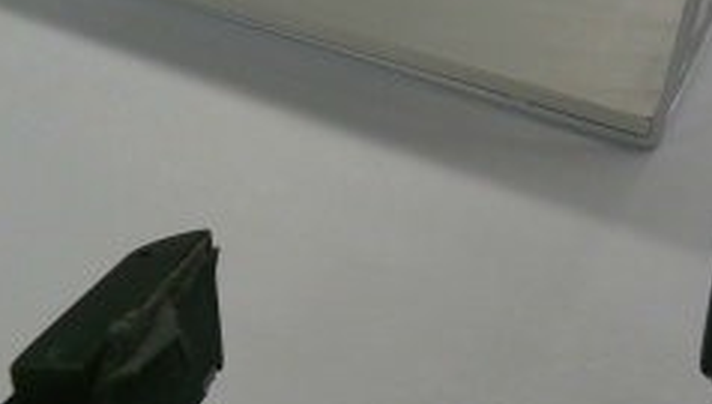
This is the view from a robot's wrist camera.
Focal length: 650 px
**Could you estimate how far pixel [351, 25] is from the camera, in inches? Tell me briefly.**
The distance between the lens and pixel [351, 25] is 12.5 in.

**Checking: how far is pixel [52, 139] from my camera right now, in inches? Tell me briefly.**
Seen from the camera, pixel [52, 139] lies at a depth of 12.3 in.

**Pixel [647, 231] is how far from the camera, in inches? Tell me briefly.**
The depth of pixel [647, 231] is 9.1 in.

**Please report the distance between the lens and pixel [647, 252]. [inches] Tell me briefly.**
Pixel [647, 252] appears at a camera distance of 8.9 in.

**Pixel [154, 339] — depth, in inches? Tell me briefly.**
The depth of pixel [154, 339] is 3.0 in.

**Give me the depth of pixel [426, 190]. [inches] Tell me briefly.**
Pixel [426, 190] is at a depth of 10.2 in.

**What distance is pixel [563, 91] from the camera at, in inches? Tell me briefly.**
Pixel [563, 91] is at a depth of 10.4 in.

